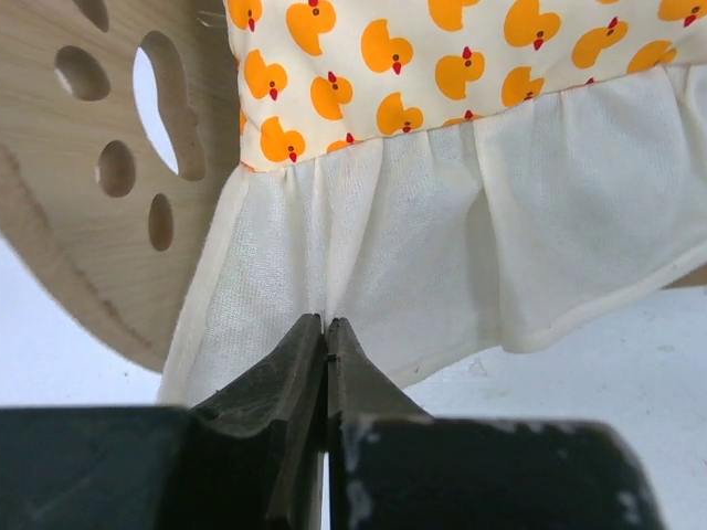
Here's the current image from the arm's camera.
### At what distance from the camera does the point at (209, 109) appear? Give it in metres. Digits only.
0.188

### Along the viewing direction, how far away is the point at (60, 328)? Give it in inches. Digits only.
14.9

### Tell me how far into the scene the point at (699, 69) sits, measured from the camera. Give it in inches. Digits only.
6.5

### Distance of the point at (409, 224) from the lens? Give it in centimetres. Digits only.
16.5

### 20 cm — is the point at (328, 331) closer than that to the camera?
Yes.

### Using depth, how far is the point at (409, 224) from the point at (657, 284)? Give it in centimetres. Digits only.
10.4

